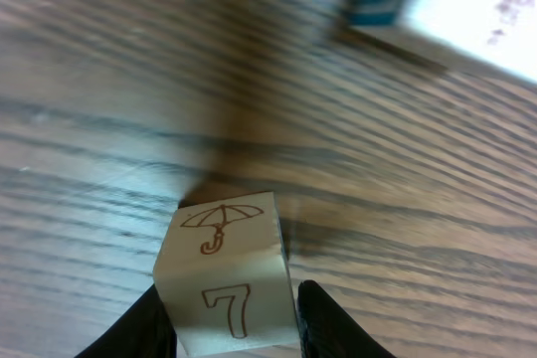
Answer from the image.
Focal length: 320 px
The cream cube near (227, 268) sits 2.6 cm from the gripper's fingertips.
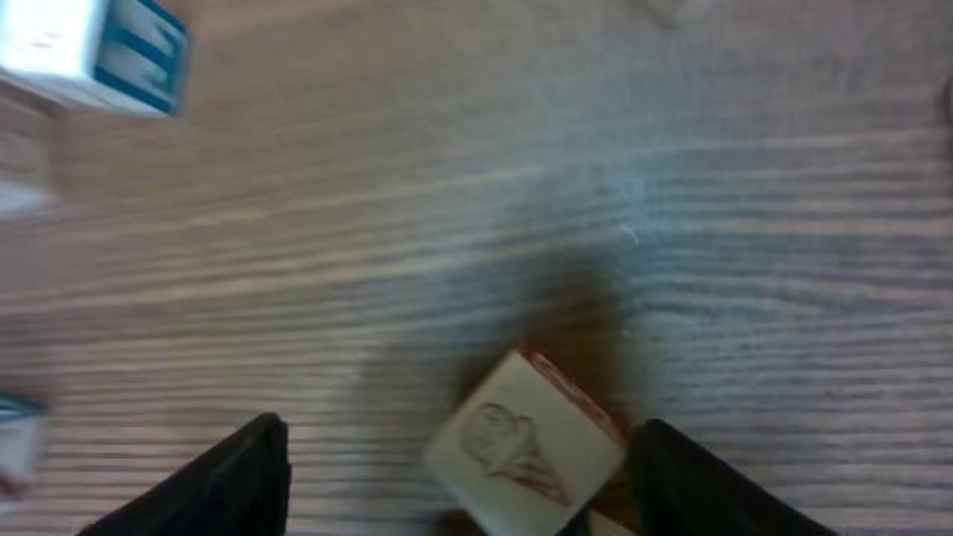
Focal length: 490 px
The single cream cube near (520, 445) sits 1.0 cm from the gripper's fingertips.
